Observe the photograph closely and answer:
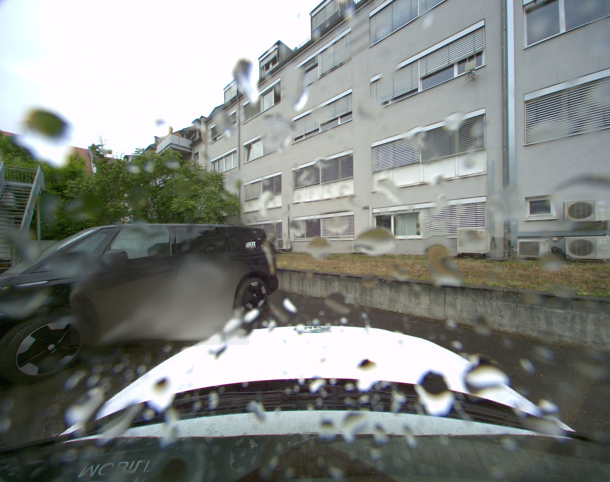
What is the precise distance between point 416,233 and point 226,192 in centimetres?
1242

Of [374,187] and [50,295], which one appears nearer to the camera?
[50,295]

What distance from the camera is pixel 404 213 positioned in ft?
33.3

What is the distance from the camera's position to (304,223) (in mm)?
13628

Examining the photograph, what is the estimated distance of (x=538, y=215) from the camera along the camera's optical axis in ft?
23.9

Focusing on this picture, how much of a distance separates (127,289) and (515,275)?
270 inches

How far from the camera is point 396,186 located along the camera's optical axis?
1017 cm

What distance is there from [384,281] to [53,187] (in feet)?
67.2

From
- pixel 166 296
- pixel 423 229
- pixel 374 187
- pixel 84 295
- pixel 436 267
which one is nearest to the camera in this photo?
pixel 84 295

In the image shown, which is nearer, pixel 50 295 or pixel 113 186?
pixel 50 295

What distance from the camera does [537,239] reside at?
280 inches

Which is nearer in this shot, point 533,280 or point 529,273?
point 533,280

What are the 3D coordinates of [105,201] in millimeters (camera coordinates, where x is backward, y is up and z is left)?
(-12900, 2132, 11513)

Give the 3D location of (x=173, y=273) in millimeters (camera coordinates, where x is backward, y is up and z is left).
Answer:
(-3768, -558, 2246)

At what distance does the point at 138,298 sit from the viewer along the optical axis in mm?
3384

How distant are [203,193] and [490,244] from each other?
1486 centimetres

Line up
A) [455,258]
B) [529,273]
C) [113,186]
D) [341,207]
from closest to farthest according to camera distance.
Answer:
1. [529,273]
2. [455,258]
3. [341,207]
4. [113,186]

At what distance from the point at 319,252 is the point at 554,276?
29.9ft

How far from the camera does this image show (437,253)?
8995mm

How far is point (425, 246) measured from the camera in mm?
9281

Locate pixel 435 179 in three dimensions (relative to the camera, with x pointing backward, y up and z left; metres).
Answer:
(-9.18, 2.40, -5.08)

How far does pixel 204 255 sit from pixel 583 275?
6.96 m

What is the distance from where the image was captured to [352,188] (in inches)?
457
